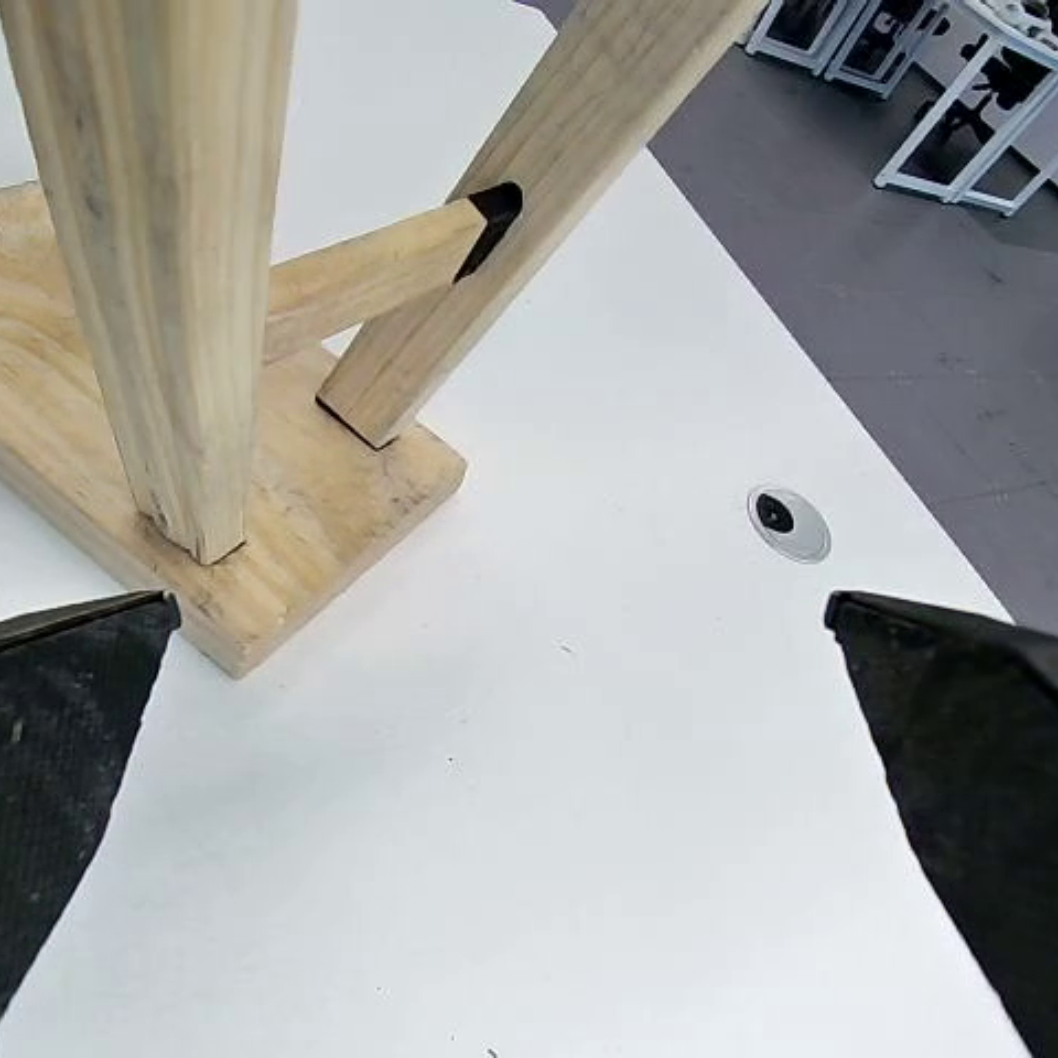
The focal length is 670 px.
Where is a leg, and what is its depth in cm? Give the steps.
Pixel: (600, 131)
Edge pixels: (481, 150), (571, 225)
Apparent span = sqrt((571 - 481)^2 + (225 - 150)^2) = 117 px
Real span ≈ 3.3 cm
Depth = focal length * real span / apparent span = 670 * 3.3 / 117 = 18.9 cm
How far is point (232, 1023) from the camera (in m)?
0.19
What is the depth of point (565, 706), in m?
0.29
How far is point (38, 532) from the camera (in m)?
0.24
